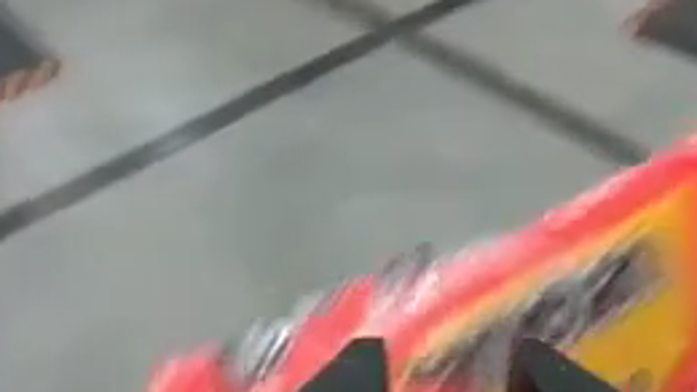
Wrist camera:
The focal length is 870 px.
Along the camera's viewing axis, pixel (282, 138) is 1.84 m out.
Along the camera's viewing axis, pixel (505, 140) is 1.77 m out.
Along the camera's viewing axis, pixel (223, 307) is 1.48 m out.
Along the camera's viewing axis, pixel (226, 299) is 1.50 m out.
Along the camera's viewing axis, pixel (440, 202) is 1.64 m out.
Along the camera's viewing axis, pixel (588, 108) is 1.85 m out.
